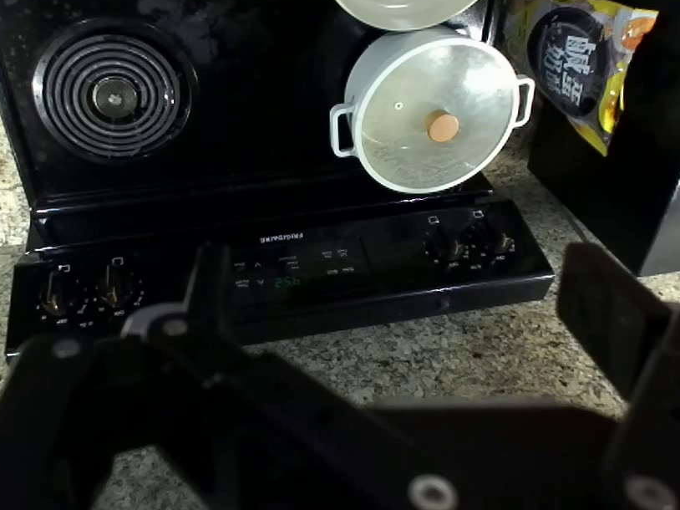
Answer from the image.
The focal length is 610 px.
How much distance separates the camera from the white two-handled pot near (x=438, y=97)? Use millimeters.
863 mm
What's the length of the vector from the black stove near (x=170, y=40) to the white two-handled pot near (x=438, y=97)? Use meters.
0.379 m
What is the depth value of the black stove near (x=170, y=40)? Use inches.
32.7 in
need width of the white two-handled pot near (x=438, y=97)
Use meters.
0.241 m
